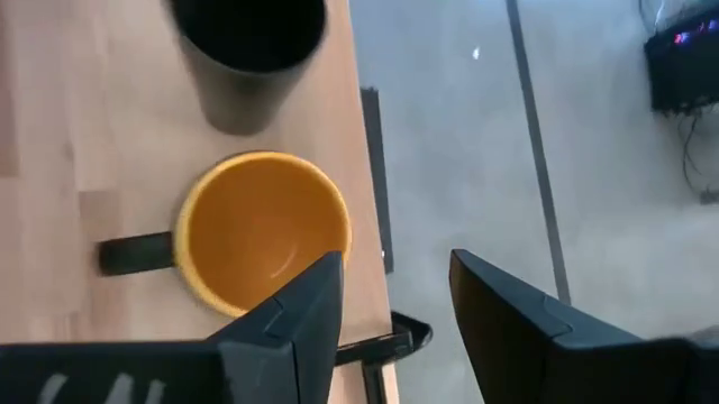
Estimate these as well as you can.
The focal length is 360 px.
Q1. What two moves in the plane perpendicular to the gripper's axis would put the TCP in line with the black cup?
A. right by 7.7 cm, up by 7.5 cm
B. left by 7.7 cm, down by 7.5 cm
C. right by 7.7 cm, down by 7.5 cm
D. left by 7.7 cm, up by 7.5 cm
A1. D. left by 7.7 cm, up by 7.5 cm

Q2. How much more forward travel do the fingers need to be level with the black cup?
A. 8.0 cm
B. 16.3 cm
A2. B. 16.3 cm

